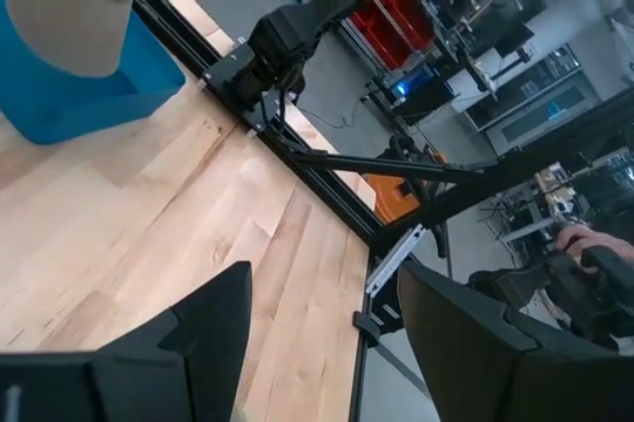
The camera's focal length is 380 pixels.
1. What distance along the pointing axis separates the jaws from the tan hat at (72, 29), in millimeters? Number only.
284
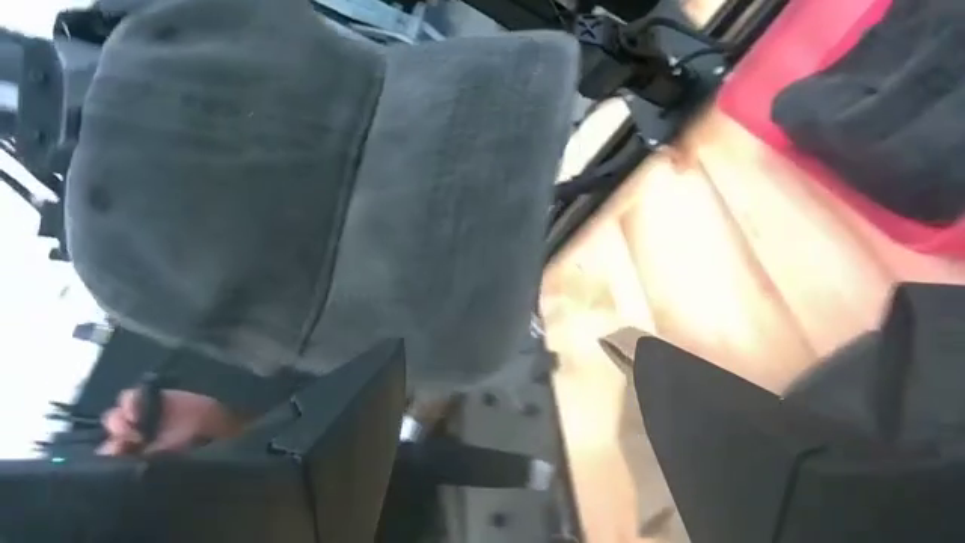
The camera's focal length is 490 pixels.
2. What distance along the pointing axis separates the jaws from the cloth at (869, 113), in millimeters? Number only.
239
